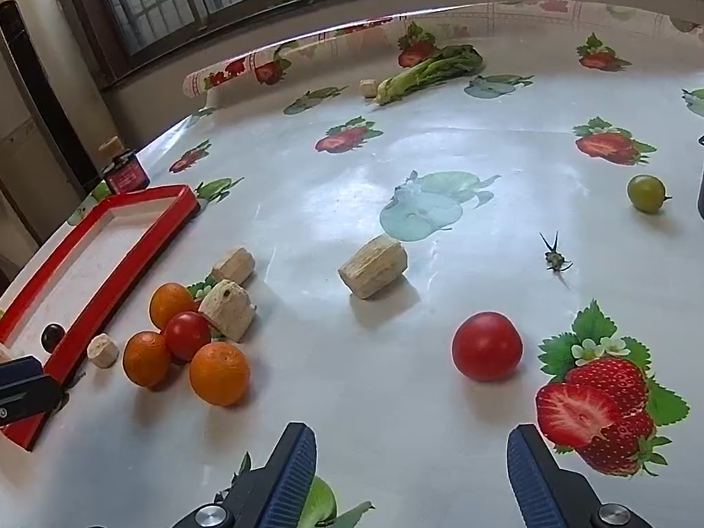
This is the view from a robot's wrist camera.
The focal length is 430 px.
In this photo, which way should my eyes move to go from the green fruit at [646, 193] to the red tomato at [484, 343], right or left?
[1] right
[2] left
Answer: [2] left
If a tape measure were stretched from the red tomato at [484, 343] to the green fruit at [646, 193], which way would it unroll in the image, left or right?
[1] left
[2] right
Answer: [2] right
